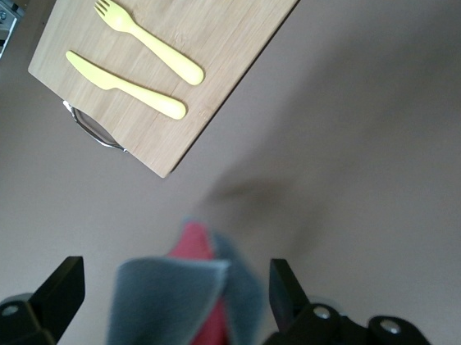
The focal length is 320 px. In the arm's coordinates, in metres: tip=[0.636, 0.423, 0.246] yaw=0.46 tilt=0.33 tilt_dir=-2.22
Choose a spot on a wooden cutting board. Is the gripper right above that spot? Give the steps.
Wooden cutting board: at (223, 33)
Spot straight below the gripper: (247, 148)
Offset right in the picture ~ -0.027 m
Offset up in the picture ~ 0.134 m
Picture right, in the arm's axes = (cos(yaw), sin(yaw)) = (cos(0.46), sin(0.46)) = (0.896, 0.444)
Picture up, in the arm's axes = (-sin(yaw), cos(yaw)) = (-0.444, 0.896)
Move = offset right * picture right + offset up * picture up = -0.027 * (0.896, 0.444) + 0.134 * (-0.444, 0.896) = (-0.084, 0.108) m
Target = tip + move = (0.636, 0.423) + (-0.084, 0.108) = (0.552, 0.531) m
Distance to move = sqrt((-0.084)**2 + 0.108**2) = 0.137 m
Lined up (within 0.02 m)? 0.137 >= 0.02, so no
